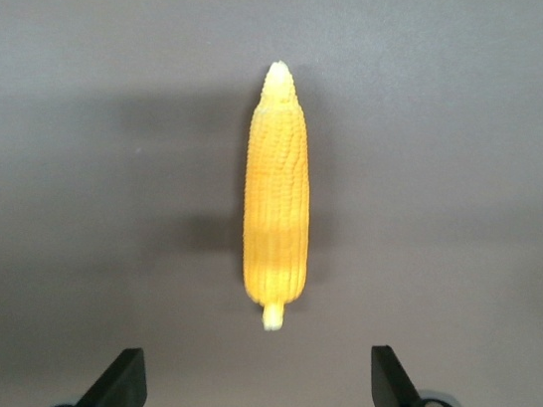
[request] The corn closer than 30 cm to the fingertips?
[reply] yes
